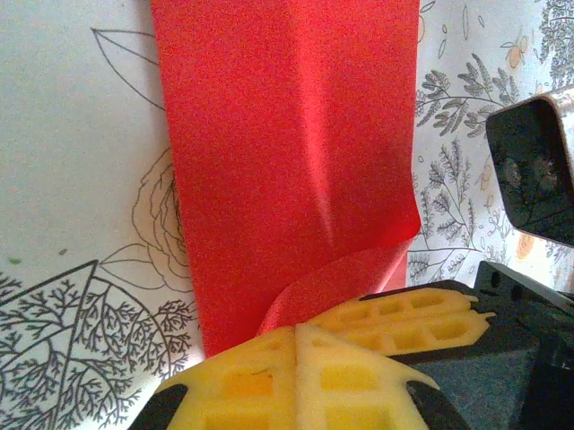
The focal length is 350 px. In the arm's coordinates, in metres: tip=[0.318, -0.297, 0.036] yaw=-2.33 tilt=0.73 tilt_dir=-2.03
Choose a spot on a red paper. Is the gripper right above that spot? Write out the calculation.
Red paper: at (290, 94)
Going straight down, the gripper lands at: (261, 319)
Error right in the image ≈ 0.012 m
Error up in the image ≈ 0.065 m
Image right, in the arm's axes = (cos(yaw), sin(yaw)) = (cos(-2.33), sin(-2.33)) = (-0.688, -0.725)
Image up, in the arm's axes = (-sin(yaw), cos(yaw)) = (0.725, -0.688)
Move = error right × image right + error up × image up = 0.012 × (-0.688, -0.725) + 0.065 × (0.725, -0.688) = (0.039, -0.053) m
New position = tip + move = (0.318, -0.297) + (0.039, -0.053) = (0.357, -0.350) m
Distance to move = √(0.039² + (-0.053)²) = 0.066 m
Lined up (within 0.02 m)? 0.066 ≥ 0.02, so no
